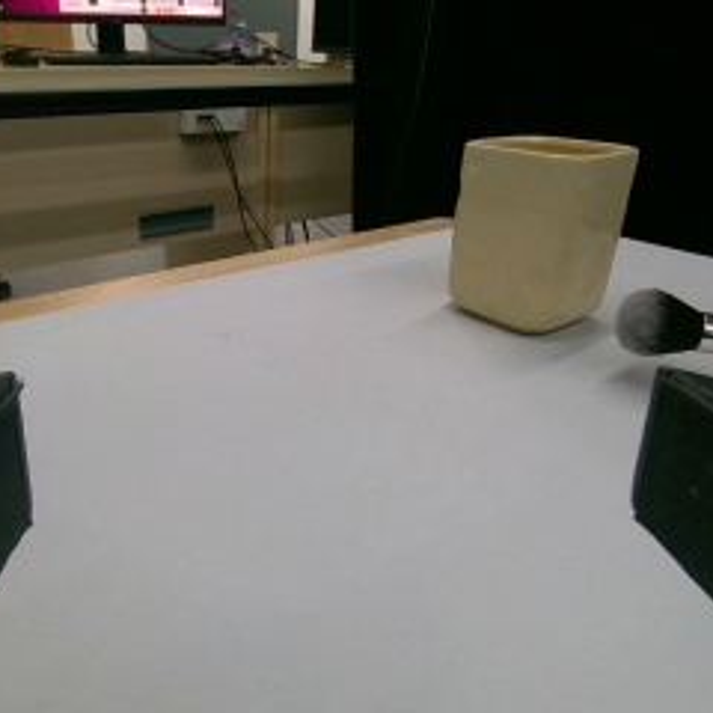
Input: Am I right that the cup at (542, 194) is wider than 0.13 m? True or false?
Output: False.
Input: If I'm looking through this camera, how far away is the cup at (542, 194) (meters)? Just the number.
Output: 0.364
